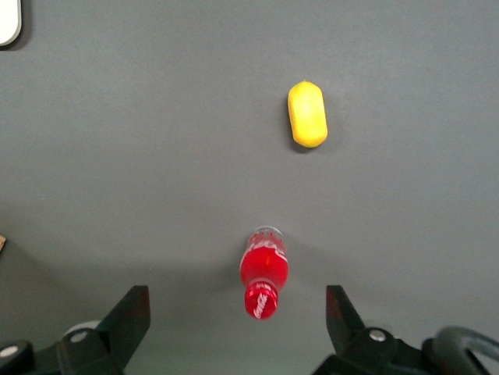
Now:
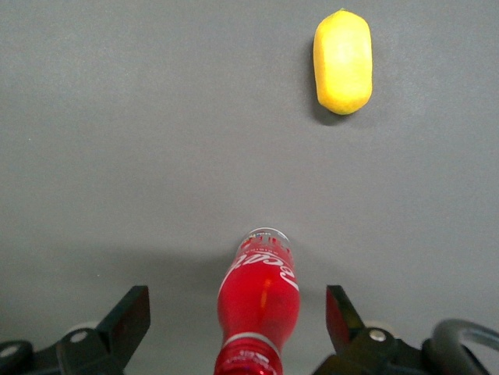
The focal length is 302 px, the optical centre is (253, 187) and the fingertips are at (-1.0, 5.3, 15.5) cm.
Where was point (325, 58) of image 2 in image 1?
[295, 113]
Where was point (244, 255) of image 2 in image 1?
[253, 244]
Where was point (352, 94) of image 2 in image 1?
[314, 135]
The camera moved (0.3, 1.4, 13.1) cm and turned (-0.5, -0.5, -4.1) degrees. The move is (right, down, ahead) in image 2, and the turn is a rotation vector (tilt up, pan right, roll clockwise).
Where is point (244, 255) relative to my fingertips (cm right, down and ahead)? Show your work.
Match in image 1: (253, 244)
Lens distortion: small
Without the rotation = (253, 244) rotated by (0.5, 0.5, 4.1) degrees = (252, 241)
Disparity in y = 241 - 255 = -14 px
Pixels from centre = 241 - 187 = 54 px
Depth = (focal length * move down - pixels from centre * move ahead) / disparity = (302 * 1.4 - 54 * 13.1) / (-14) = (422.8 - 707.4) / (-14) = -284.6 / (-14) = 20.3 cm
Right of the camera = (x - centre x) * depth / focal length = (244 - 253) * 20.3 / 302 = -0.6 cm
Down from the camera = (y - centre y) * depth / focal length = (255 - 187) * 20.3 / 302 = 4.6 cm
Offset = (right, down, depth) - fingertips = (-0.6, 4.6, 20.3) - (-1.0, 5.3, 15.5) = (0.4, -0.7, 4.8) cm
Is that point where the fingertips would close? no
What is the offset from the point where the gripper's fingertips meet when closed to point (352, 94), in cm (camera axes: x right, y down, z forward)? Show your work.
Match in image 1: (314, 135)
Lens distortion: small
Without the rotation = (314, 135) rotated by (0.5, 0.5, 4.1) degrees = (321, 137)
Disparity in y = 137 - 94 = 43 px
Pixels from centre = 137 - 187 = -50 px
Depth = (focal length * move down - pixels from centre * move ahead) / disparity = (302 * 1.4 - (-50) * 13.1) / 43 = (422.8 - (-655)) / 43 = 1077.8 / 43 = 25.1 cm
Right of the camera = (x - centre x) * depth / focal length = (352 - 253) * 25.1 / 302 = 8.2 cm
Down from the camera = (y - centre y) * depth / focal length = (94 - 187) * 25.1 / 302 = -7.7 cm
Offset = (right, down, depth) - fingertips = (8.2, -7.7, 25.1) - (-1.0, 5.3, 15.5) = (9.2, -13.0, 9.6) cm
Is that point where the fingertips would close? no
